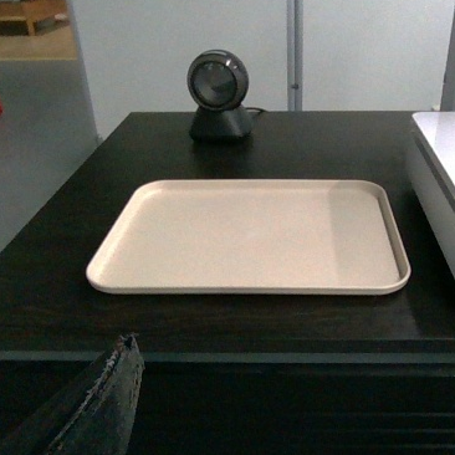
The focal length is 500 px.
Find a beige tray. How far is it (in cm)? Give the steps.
Location: (290, 238)
Opposite edges: (106, 237), (399, 237)
Apparent size = 399 − 106 = 293 px
Real size ≈ 30.3 cm
Distance from the camera = focal length × real size ÷ apparent size = 500 × 30.3 ÷ 293 = 51.7 cm
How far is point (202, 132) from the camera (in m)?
0.766
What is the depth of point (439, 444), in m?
0.452
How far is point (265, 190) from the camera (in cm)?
63.0
